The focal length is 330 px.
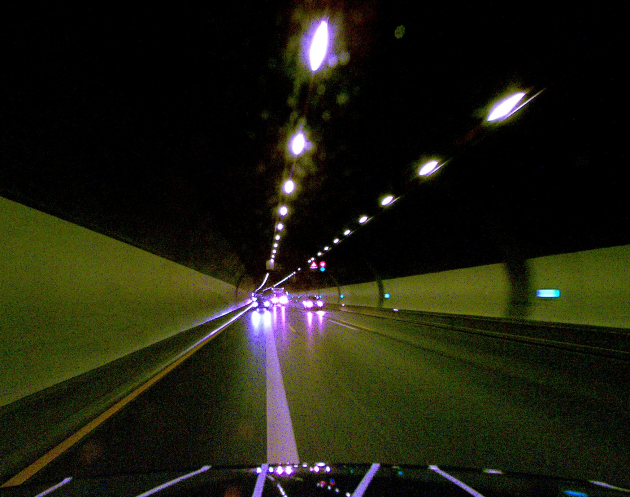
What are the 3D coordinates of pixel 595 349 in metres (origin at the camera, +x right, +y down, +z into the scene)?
(6.16, 2.33, 8.16)

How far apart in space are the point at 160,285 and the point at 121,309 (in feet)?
11.4

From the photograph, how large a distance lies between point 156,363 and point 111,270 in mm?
2598

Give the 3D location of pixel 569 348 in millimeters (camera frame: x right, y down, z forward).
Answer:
(6082, 2510, 8783)

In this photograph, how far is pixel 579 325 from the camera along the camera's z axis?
14789 mm

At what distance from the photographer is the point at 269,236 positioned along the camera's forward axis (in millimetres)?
30663

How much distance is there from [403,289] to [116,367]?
28.5 m

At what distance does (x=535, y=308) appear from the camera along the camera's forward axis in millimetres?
17239

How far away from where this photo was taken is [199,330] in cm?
1466

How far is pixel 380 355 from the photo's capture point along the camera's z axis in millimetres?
8968

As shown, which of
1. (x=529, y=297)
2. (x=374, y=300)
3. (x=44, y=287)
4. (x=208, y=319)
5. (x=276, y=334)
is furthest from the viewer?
(x=374, y=300)

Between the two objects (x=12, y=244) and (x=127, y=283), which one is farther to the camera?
(x=127, y=283)

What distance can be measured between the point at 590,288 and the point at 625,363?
8560 mm

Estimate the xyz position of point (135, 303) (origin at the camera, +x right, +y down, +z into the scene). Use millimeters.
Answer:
(-5431, 1603, 9068)

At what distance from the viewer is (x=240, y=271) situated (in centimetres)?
3715

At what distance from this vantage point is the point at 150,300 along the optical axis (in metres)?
10.2

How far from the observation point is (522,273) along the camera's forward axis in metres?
18.1

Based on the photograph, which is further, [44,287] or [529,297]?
[529,297]

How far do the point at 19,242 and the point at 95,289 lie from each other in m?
2.49

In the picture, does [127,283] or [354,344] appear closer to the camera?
[127,283]

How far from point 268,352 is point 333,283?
51.0 meters

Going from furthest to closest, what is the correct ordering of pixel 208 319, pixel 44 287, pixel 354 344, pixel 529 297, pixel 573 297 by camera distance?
pixel 208 319 > pixel 529 297 > pixel 573 297 > pixel 354 344 > pixel 44 287

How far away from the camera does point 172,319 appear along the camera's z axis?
40.1 feet
